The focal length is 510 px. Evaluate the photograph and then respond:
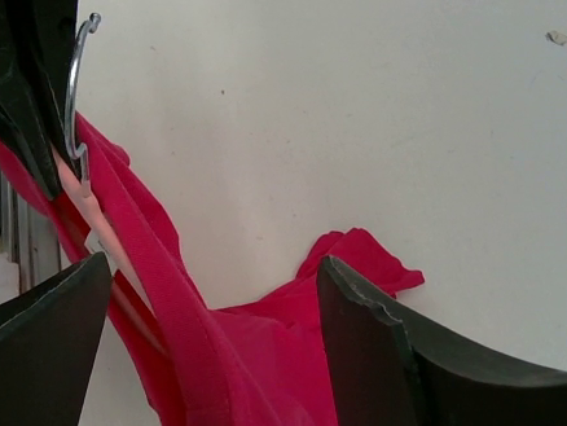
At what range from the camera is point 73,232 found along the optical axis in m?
0.243

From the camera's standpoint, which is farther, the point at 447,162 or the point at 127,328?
the point at 447,162

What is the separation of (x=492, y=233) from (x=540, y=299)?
3.05 inches

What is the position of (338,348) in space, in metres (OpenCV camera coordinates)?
(0.013, 0.033, 0.124)

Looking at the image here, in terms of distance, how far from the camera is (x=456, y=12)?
701 millimetres

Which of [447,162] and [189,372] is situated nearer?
[189,372]

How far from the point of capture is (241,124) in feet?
1.946

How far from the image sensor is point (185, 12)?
0.677 meters

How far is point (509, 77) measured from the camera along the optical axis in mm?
651

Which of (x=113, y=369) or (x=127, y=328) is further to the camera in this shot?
(x=113, y=369)

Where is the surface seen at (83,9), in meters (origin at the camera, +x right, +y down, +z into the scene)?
(-0.275, -0.281, 0.671)

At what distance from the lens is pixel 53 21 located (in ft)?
0.627

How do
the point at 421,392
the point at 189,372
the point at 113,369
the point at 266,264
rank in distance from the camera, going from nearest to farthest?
1. the point at 421,392
2. the point at 189,372
3. the point at 113,369
4. the point at 266,264

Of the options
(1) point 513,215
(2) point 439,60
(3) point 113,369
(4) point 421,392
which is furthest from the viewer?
(2) point 439,60

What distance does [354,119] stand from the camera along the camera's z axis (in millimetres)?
607

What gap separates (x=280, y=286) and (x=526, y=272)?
0.247 metres

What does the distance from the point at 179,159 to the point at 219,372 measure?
1.335 feet

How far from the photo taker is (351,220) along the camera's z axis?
21.39 inches

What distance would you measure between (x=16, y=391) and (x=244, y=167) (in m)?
0.492

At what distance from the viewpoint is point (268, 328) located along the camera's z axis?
444mm

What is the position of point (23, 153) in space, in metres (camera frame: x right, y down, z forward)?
(-0.120, -0.028, 0.224)

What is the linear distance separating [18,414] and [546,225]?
1.875ft

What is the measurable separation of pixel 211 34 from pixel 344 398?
618mm
